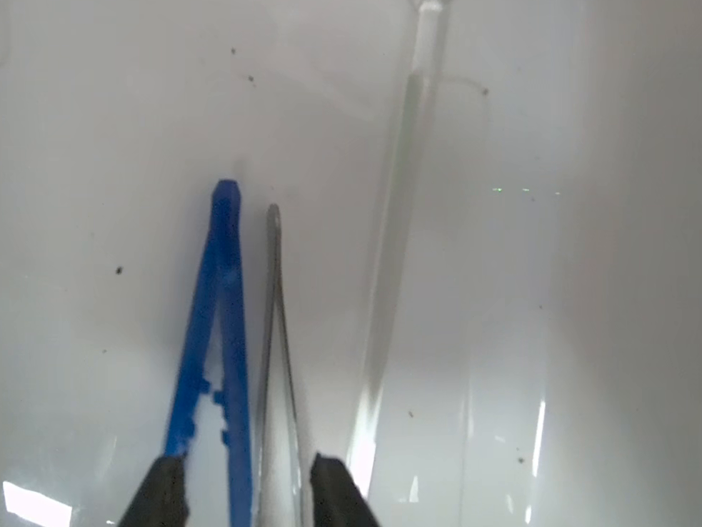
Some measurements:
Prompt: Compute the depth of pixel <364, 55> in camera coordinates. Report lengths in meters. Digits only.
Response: 0.12

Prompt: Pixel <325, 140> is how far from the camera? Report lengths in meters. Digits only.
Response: 0.12

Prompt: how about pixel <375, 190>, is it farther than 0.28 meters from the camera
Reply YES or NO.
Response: NO

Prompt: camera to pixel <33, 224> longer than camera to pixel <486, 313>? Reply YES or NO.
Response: NO

